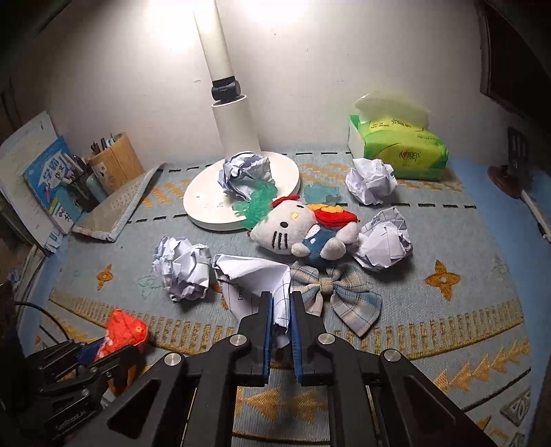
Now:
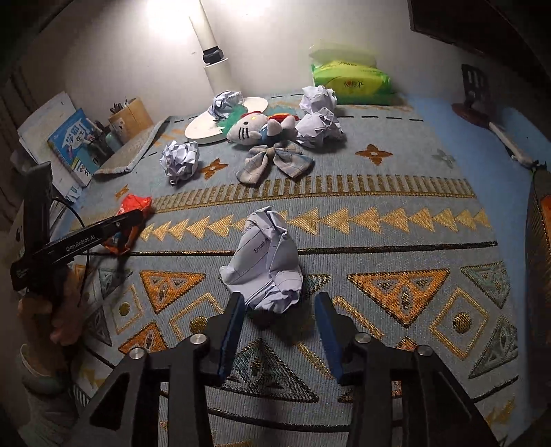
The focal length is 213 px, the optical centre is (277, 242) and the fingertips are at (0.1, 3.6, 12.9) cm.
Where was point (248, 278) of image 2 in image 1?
out of view
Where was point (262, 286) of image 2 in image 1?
out of view
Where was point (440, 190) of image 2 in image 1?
[499, 325]
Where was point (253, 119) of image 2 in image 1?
[294, 217]
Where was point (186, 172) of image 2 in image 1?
[195, 292]
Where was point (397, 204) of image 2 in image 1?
[465, 358]
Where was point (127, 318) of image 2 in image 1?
out of view
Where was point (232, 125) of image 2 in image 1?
[260, 219]
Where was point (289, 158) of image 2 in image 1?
[353, 302]
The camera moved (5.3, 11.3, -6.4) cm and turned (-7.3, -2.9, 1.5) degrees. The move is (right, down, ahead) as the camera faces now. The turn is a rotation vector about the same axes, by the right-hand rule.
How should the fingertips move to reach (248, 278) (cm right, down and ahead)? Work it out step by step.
Same point in image 1: out of view, so can't triangulate
Depth by eye ≈ 13.2 cm
Right of the camera = (x - centre x) * depth / focal length = (248 - 277) * 13.2 / 213 = -1.8 cm
Down from the camera = (y - centre y) * depth / focal length = (278 - 242) * 13.2 / 213 = 2.2 cm
From the fingertips = (right, down, depth) - fingertips = (-1.8, 2.2, 13.2) - (0.1, 3.6, 12.9) = (-1.9, -1.4, 0.3) cm
Between the fingers? maybe
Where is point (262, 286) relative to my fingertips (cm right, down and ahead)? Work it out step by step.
Same point in image 1: out of view, so can't triangulate
Depth by eye ≈ 12.6 cm
Right of the camera = (x - centre x) * depth / focal length = (262 - 277) * 12.6 / 213 = -0.9 cm
Down from the camera = (y - centre y) * depth / focal length = (286 - 242) * 12.6 / 213 = 2.6 cm
From the fingertips = (right, down, depth) - fingertips = (-0.9, 2.6, 12.6) - (0.1, 3.6, 12.9) = (-1.0, -1.0, -0.3) cm
Between the fingers? maybe
